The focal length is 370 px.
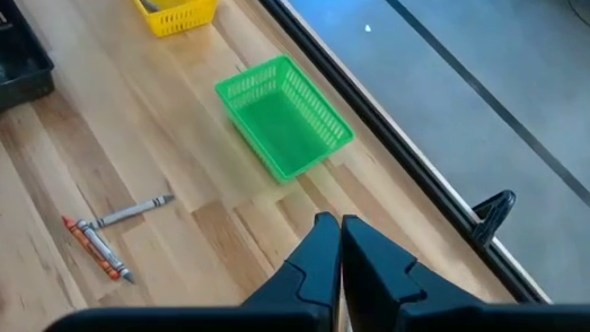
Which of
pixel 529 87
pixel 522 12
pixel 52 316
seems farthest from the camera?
pixel 522 12

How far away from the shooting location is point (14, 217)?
0.40 m

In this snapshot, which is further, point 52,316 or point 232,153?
point 232,153

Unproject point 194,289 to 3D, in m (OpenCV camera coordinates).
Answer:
(-0.108, 0.133, 0.399)

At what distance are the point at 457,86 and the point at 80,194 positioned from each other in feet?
5.99

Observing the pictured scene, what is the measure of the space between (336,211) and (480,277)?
0.672 feet

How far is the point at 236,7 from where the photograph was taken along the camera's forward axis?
594mm

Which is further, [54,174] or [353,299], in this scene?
[54,174]

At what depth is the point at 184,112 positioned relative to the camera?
492mm

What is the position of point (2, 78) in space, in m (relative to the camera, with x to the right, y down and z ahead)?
(-0.362, -0.108, 0.464)

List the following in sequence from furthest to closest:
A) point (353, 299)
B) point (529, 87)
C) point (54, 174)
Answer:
point (529, 87)
point (54, 174)
point (353, 299)

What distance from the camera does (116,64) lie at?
50.6 centimetres

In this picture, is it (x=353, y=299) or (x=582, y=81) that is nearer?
(x=353, y=299)

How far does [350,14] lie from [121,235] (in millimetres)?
1812

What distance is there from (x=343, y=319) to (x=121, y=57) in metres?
0.45

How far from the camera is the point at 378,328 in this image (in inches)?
2.72

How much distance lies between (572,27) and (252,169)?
8.909ft

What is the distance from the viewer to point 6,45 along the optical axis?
0.48m

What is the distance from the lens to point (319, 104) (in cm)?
48.1

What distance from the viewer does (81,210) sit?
0.41 m

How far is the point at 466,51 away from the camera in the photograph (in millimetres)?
1968

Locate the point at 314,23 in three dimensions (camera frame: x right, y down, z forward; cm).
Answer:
(9.8, -71.5, 183.3)

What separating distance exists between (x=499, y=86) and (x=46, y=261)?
208.3cm
